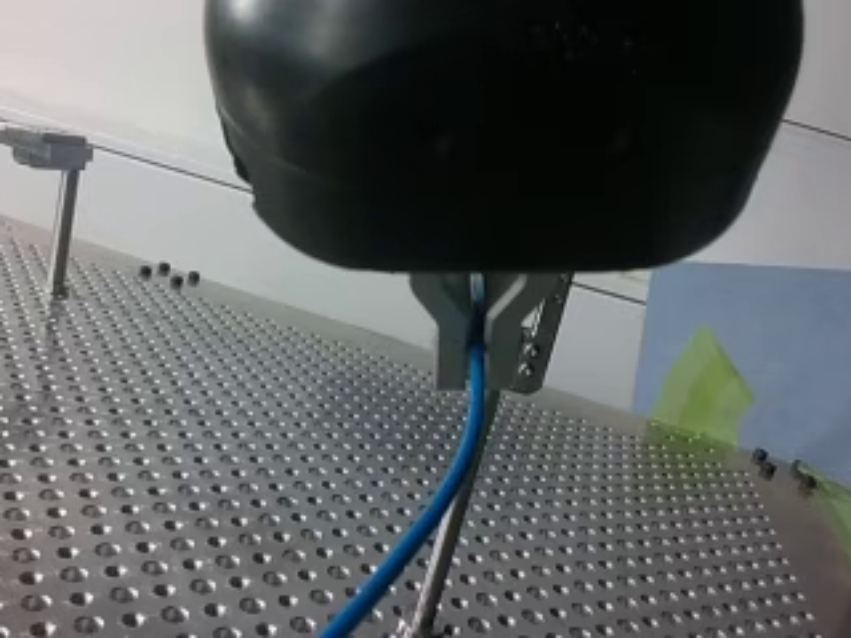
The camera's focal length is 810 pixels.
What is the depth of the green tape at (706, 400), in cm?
63.8
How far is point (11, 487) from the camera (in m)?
0.33
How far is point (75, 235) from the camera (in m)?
1.27
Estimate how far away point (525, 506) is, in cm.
43.8
